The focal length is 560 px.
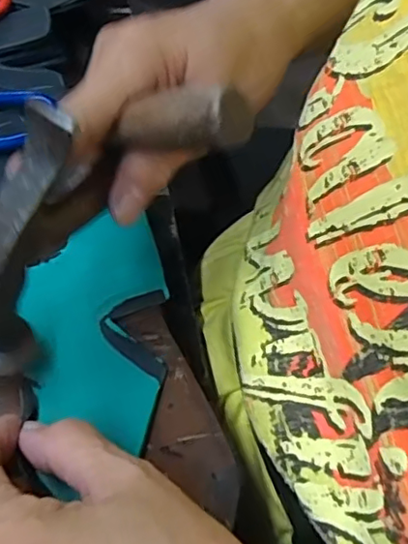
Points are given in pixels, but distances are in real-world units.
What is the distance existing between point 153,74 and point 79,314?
0.118 meters

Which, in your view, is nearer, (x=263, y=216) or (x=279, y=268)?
(x=279, y=268)

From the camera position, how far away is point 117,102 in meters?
0.207

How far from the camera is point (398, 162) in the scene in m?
0.188

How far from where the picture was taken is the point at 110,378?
0.837 feet

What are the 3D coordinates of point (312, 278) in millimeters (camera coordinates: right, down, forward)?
(39, 1, 222)

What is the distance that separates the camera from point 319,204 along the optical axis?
219mm

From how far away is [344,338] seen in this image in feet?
0.671

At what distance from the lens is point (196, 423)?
0.252 meters

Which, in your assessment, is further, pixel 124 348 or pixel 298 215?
pixel 124 348

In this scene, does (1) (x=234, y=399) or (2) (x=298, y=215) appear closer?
(2) (x=298, y=215)

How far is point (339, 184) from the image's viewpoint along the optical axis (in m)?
0.208

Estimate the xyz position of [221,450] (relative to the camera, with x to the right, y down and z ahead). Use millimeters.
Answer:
(5, 70, 247)

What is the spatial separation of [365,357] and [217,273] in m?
0.161

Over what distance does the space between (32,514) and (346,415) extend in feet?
0.353

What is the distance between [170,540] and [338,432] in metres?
0.075

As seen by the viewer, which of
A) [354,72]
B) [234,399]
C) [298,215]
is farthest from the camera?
[234,399]

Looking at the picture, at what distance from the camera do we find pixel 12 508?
16.4 centimetres

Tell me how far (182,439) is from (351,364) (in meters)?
0.083

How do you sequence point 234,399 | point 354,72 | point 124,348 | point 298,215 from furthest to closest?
point 234,399, point 124,348, point 298,215, point 354,72

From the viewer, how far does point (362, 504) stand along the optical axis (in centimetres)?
20.3

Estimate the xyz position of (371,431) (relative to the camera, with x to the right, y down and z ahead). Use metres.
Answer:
(0.050, 0.047, 0.195)

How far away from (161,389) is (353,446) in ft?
0.274
